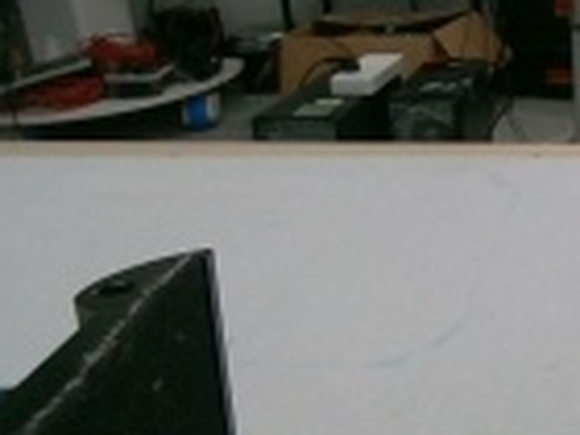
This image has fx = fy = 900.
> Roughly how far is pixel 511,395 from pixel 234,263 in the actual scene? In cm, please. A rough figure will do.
The distance is about 15 centimetres.
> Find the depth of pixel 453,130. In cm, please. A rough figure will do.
179 centimetres, roughly.
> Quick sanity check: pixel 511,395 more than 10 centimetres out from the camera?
yes
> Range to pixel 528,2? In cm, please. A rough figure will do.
Estimated at 275 centimetres.
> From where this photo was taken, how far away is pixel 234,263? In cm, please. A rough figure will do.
That's 37 centimetres.
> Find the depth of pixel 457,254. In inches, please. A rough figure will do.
Somewhere near 14 inches.
